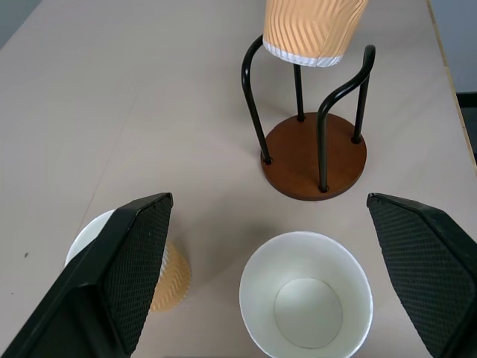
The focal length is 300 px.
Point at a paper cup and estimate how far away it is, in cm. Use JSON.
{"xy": [307, 298], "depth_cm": 24.2}
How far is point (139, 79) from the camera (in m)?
0.433
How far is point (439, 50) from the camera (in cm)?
33.7
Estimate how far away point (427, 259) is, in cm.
7.1
